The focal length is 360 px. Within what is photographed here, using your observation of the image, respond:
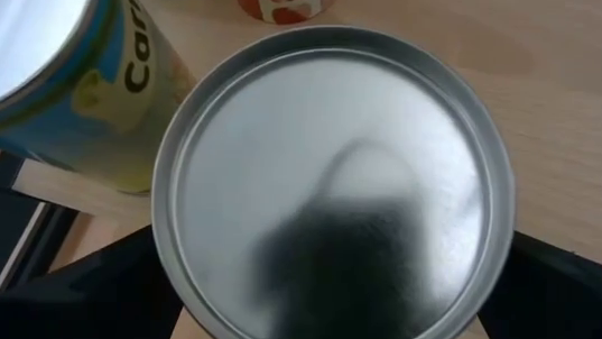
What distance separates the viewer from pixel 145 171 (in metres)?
0.141

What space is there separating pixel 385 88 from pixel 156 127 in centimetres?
7.9

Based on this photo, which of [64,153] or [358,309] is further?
[64,153]

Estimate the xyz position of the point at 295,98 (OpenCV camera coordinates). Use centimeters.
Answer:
(-0.1, -1.7, 8.9)

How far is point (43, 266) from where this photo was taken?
31.4 centimetres

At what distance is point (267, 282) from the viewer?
77mm

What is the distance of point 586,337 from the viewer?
0.209ft

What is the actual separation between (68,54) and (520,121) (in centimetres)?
17.7

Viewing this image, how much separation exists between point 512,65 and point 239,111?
0.151 meters

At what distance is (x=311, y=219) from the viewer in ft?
0.264

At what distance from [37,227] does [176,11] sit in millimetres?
245

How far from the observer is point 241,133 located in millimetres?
87

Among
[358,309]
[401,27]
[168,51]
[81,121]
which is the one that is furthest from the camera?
[401,27]

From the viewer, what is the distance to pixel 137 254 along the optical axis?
73 mm

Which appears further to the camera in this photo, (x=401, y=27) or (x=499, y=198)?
(x=401, y=27)

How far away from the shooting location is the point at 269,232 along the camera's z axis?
0.080 m

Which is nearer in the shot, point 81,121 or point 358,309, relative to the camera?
point 358,309

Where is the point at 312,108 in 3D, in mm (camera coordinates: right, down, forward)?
(3, -15, 88)

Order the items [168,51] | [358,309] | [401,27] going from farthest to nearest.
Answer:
[401,27], [168,51], [358,309]

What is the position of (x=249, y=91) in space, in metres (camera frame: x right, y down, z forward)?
(-0.013, -0.019, 0.090)

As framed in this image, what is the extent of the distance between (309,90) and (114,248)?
56mm

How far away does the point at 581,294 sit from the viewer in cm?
6.4
